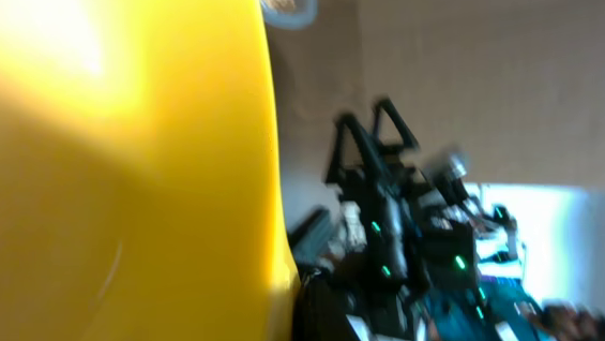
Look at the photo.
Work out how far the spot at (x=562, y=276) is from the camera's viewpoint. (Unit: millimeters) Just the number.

1897

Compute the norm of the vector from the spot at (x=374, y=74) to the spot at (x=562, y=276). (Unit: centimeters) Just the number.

179.9

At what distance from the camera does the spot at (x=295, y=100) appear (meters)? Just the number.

0.590

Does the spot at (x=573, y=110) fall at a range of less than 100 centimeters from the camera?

Yes

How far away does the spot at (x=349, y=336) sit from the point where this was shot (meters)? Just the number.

0.063

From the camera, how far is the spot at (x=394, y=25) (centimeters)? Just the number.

82.4

